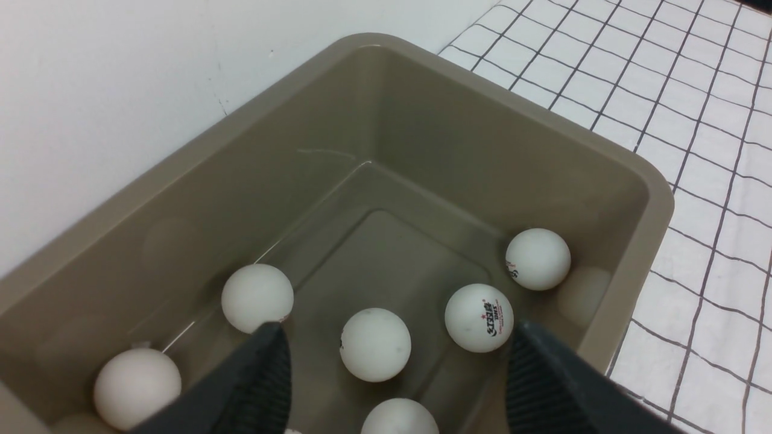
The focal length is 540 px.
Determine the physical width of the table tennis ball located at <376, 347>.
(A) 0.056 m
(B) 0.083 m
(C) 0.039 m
C
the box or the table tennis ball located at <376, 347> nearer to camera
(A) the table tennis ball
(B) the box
A
